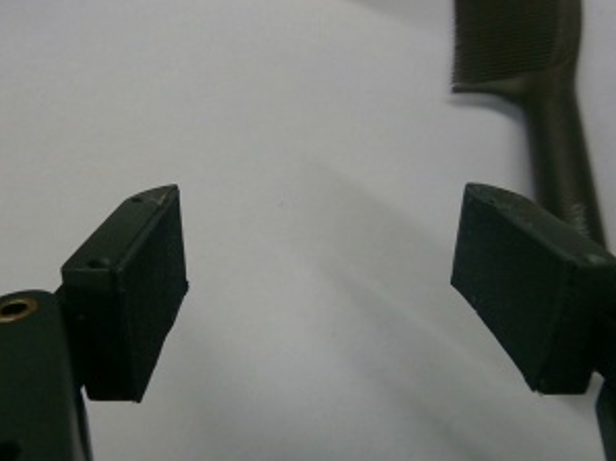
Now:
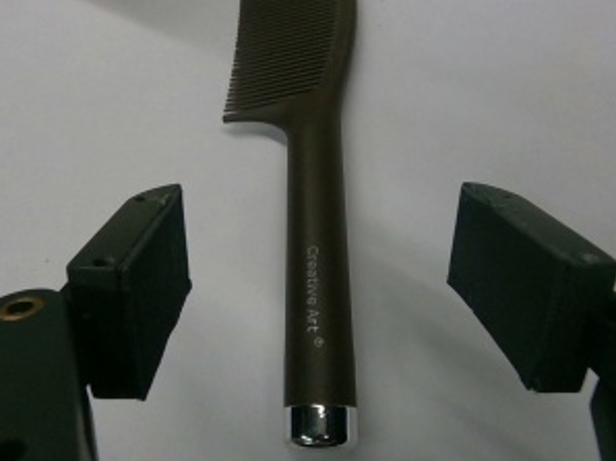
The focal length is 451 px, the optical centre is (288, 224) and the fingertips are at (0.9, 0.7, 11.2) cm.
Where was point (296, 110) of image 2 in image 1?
[531, 86]
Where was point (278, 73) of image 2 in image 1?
[506, 50]
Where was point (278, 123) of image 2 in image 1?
[510, 97]
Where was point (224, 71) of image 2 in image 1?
[442, 48]
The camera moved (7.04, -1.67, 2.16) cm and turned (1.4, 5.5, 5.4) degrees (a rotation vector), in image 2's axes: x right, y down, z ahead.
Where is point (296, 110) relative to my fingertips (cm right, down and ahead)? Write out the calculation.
Same point in image 1: (531, 86)
Lens distortion: small
Corrected for the turn = (531, 86) rotated by (-1.4, -5.5, -5.4) degrees = (464, 85)
Shift in x = 464 - 296 = 168 px
Pixels from centre = 464 - 288 = 176 px
Depth = (focal length · move right - pixels from centre · move ahead) / shift = (451 · 7.04 - 176 · 2.16) / 168 = (3175.04 - 380.16) / 168 = 2794.88 / 168 = 16.6 cm
Right of the camera = (x - centre x) · depth / focal length = (296 - 288) · 16.6 / 451 = 0.3 cm
Down from the camera = (y - centre y) · depth / focal length = (110 - 224) · 16.6 / 451 = -4.2 cm
Offset = (right, down, depth) - fingertips = (0.3, -4.2, 16.6) - (0.9, 0.7, 11.2) = (-0.6, -4.9, 5.4) cm
Between the fingers? no
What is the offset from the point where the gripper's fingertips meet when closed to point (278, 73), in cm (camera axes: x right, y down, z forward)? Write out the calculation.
Same point in image 1: (506, 50)
Lens distortion: small
Corrected for the turn = (506, 50) rotated by (-1.4, -5.5, -5.4) degrees = (437, 52)
Shift in x = 437 - 278 = 159 px
Pixels from centre = 437 - 288 = 149 px
Depth = (focal length · move right - pixels from centre · move ahead) / shift = (451 · 7.04 - 149 · 2.16) / 159 = (3175.04 - 321.84) / 159 = 2853.2 / 159 = 17.9 cm
Right of the camera = (x - centre x) · depth / focal length = (278 - 288) · 17.9 / 451 = -0.4 cm
Down from the camera = (y - centre y) · depth / focal length = (73 - 224) · 17.9 / 451 = -6.0 cm
Offset = (right, down, depth) - fingertips = (-0.4, -6.0, 17.9) - (0.9, 0.7, 11.2) = (-1.3, -6.7, 6.7) cm
Between the fingers? no
